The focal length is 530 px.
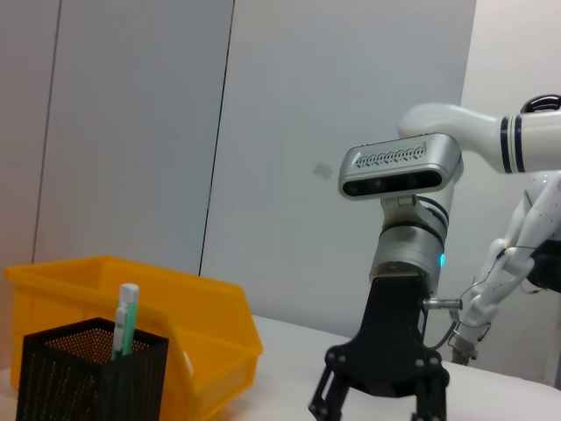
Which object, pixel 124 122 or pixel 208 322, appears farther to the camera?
pixel 124 122

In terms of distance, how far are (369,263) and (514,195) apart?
189.0cm

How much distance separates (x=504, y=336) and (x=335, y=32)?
210.8cm

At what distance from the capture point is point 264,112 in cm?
94.1

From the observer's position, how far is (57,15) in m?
0.57

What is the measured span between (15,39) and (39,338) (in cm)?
30.8

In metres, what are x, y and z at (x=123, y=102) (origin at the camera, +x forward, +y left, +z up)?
(0.693, 0.196, 0.143)

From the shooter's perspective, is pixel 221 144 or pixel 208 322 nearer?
pixel 208 322

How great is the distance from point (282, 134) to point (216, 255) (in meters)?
0.25

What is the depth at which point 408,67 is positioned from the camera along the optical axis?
0.88 meters

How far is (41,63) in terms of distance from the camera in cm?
55.9

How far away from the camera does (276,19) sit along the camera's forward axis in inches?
36.63

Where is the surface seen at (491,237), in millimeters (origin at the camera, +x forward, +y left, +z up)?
(2544, -1024, -115)

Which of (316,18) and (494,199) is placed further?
(494,199)

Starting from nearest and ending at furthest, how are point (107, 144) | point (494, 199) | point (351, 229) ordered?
point (107, 144) < point (351, 229) < point (494, 199)

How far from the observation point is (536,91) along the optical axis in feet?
8.27

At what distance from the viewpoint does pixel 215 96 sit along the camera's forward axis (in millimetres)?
934

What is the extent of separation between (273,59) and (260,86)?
5.1 centimetres

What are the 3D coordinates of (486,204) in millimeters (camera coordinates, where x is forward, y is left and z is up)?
(2556, -1005, 39)

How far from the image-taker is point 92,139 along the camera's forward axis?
2.129 ft

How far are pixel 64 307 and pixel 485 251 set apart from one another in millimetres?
2385

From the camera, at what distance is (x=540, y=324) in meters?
2.49

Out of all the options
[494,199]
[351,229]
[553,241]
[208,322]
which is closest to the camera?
[208,322]
